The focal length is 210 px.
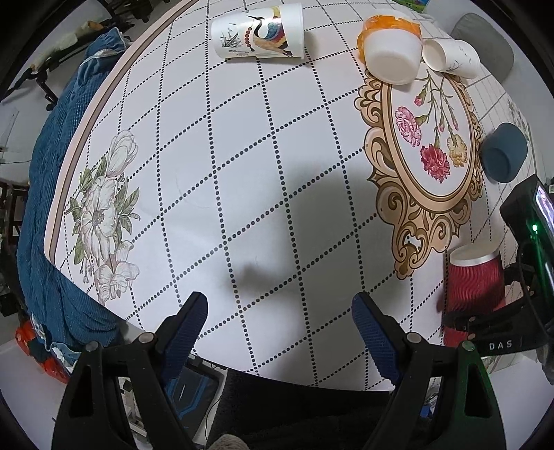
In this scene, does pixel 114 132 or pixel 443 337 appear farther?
pixel 443 337

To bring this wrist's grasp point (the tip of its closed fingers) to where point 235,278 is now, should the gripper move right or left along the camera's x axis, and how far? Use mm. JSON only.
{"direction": "left", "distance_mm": 41}

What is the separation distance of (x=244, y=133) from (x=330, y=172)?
94 millimetres

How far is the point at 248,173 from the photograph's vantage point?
7.75 inches

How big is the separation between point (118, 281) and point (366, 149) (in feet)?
1.048

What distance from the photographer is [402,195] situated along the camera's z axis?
20.5cm

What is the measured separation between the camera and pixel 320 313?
8.08 inches

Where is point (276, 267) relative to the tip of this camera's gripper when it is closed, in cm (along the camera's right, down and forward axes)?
(-0.1, -0.5, 7.1)

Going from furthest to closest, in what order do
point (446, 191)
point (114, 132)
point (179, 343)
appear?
point (446, 191)
point (114, 132)
point (179, 343)

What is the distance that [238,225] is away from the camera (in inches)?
7.84

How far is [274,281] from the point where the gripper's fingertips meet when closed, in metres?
0.072

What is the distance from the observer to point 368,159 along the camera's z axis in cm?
20.2

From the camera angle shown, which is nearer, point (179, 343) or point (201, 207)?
point (179, 343)

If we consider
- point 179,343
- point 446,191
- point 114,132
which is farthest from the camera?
point 446,191

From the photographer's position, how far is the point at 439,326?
0.214 m

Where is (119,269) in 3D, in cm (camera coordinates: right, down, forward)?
(-18.6, 3.8, 19.5)

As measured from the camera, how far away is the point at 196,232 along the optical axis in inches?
7.77

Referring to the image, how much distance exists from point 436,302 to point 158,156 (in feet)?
1.230

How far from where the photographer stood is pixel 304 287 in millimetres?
203

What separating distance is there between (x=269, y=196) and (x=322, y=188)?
0.053 m

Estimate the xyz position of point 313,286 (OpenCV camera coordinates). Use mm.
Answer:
(34, 49, 204)

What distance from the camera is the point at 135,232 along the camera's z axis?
0.639ft

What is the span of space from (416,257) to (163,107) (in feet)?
1.114

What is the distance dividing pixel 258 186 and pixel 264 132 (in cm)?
5.6

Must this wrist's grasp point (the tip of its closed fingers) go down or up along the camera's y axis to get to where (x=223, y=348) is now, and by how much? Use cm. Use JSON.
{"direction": "down", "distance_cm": 8.6}

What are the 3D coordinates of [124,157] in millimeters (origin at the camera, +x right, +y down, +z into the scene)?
(-177, -90, 186)
